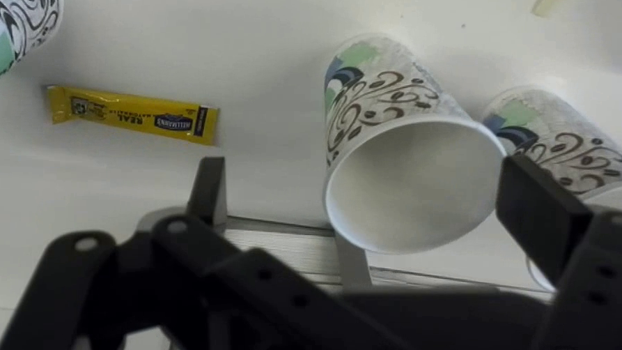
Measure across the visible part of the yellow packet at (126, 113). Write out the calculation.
True size ≈ 11.3 cm
Opposite edges: (47, 102), (216, 126)
Apparent size = √((216 − 47)² + (126 − 102)²) = 171 px
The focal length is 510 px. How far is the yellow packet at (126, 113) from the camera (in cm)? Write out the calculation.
Depth = focal length × true size ÷ apparent size = 510 × 11.3 ÷ 171 = 33.7 cm
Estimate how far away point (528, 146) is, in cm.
30.5
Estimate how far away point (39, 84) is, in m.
0.339
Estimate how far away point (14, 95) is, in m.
0.343
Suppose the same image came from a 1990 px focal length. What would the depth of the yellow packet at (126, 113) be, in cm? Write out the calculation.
Depth = focal length × true size ÷ apparent size = 1990 × 11.3 ÷ 171 = 131.5 cm
